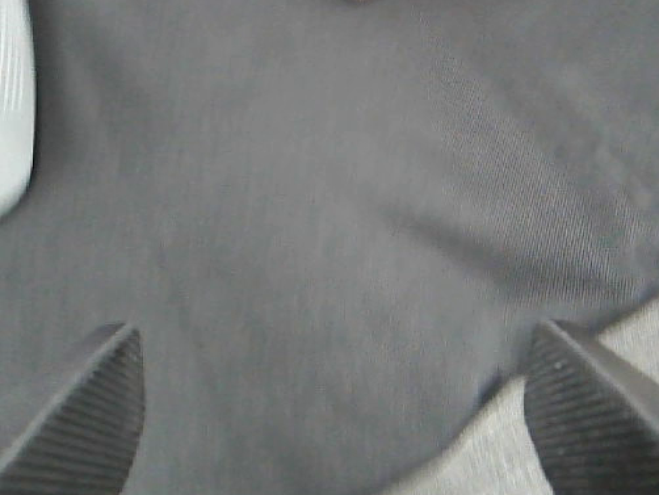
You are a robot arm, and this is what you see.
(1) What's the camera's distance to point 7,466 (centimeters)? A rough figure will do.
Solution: Around 8 cm
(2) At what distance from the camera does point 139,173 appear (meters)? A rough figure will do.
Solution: Around 0.45 m
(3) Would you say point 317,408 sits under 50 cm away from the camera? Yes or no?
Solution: Yes
